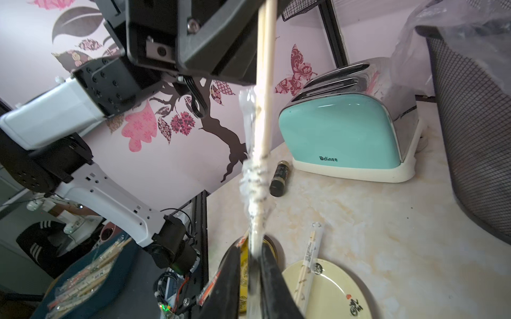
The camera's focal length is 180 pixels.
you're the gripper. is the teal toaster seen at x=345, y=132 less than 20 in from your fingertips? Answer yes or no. yes
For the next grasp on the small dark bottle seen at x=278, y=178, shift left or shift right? right
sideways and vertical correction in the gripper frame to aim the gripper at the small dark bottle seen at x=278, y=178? 3.2 in to the right / 7.9 in down
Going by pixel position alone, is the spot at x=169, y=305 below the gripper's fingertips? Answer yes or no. yes
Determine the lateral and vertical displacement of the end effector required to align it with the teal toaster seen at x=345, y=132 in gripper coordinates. 7.4 in to the right / 1.4 in down
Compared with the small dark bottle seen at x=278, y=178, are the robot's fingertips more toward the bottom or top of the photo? bottom
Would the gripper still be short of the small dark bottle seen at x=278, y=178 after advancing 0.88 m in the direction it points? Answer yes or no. no
